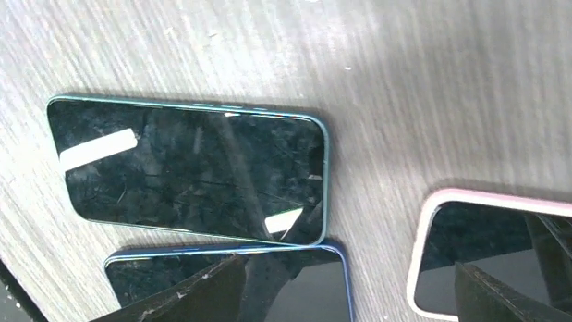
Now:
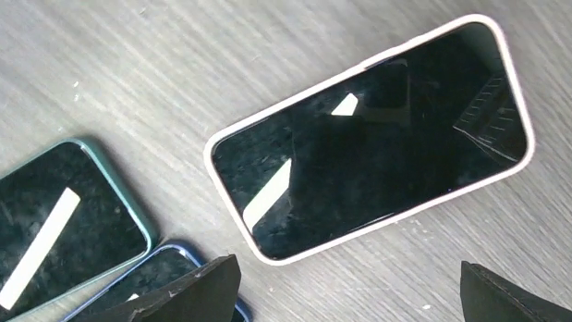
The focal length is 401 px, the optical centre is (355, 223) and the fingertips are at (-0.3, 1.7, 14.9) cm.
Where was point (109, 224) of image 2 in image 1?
[294, 205]
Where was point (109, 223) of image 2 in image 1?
[295, 205]
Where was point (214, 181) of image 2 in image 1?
[420, 229]
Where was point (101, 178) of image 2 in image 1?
[319, 167]
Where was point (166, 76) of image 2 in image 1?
[438, 114]
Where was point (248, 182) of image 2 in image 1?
[449, 246]
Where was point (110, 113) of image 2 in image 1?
[360, 111]
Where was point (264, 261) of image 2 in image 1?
[402, 298]
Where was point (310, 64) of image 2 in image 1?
[562, 181]
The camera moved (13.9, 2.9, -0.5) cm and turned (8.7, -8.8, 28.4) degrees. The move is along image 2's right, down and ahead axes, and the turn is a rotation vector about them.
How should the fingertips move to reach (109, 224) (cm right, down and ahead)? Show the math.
Match in image 1: (294, 205)
Lens distortion: small
Corrected for the turn = (294, 205) rotated by (-8.7, 8.8, -28.4) degrees = (367, 280)
Disparity in x = 367 − 109 = 258 px
Pixels from centre = 367 − 355 = 12 px
Depth = (focal length × move right − pixels from centre × move ahead) / disparity = (401 × 13.9 − 12 × (-0.5)) / 258 = (5573.9 − (-6)) / 258 = 5579.9 / 258 = 21.6 cm
Right of the camera ≈ -13.4 cm
Down from the camera ≈ 0.1 cm
Offset = (right, down, depth) − fingertips = (-13.4, 0.1, 21.6) − (-0.3, 1.7, 14.9) = (-13.1, -1.6, 6.7) cm
Between the fingers? no
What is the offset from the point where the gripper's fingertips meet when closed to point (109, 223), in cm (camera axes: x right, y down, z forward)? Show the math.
Match in image 1: (295, 205)
Lens distortion: small
Corrected for the turn = (295, 205) rotated by (-8.7, 8.8, -28.4) degrees = (368, 279)
Disparity in x = 368 − 109 = 259 px
Pixels from centre = 368 − 355 = 13 px
Depth = (focal length × move right − pixels from centre × move ahead) / disparity = (401 × 13.9 − 13 × (-0.5)) / 259 = (5573.9 − (-6.5)) / 259 = 5580.4 / 259 = 21.5 cm
Right of the camera = (x − centre x) × depth / focal length = (109 − 355) × 21.5 / 401 = -13.2 cm
Down from the camera = (y − centre y) × depth / focal length = (223 − 223) × 21.5 / 401 = 0.0 cm
Offset = (right, down, depth) − fingertips = (-13.2, 0.0, 21.5) − (-0.3, 1.7, 14.9) = (-12.9, -1.7, 6.6) cm
Between the fingers? no
